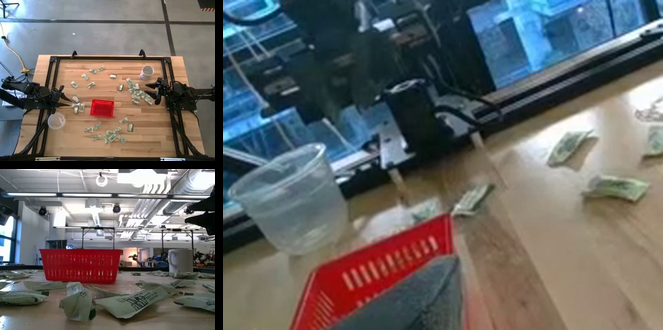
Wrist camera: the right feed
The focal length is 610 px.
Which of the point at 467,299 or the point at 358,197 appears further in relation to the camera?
the point at 358,197

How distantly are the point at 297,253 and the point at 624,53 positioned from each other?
48.5 cm

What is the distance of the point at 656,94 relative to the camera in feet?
2.161

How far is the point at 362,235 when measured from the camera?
0.644 meters

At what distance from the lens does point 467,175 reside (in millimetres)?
677

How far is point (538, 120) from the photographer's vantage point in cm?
74.1

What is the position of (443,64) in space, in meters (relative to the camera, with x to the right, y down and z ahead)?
(0.003, -0.126, 0.781)

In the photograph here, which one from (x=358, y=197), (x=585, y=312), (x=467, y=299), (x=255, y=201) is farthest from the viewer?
(x=358, y=197)

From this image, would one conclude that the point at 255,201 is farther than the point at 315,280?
Yes

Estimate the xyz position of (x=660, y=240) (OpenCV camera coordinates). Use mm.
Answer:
(154, 54, 414)

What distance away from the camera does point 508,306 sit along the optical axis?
16.67 inches

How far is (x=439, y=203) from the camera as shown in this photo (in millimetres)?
637

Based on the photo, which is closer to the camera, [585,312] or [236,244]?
[585,312]

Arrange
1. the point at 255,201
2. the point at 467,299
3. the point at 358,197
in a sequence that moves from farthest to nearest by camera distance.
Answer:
the point at 358,197, the point at 255,201, the point at 467,299

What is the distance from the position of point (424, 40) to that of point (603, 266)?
1.060 feet

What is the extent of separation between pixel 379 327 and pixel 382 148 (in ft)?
2.350

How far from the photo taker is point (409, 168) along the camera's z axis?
2.491ft

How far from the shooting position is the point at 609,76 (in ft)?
2.506

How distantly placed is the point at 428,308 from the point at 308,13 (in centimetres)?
55.2

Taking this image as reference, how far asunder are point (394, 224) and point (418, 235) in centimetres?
17.6

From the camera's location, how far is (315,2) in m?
0.593

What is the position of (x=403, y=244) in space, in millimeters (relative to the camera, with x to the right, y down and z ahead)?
(-27, 59, 464)
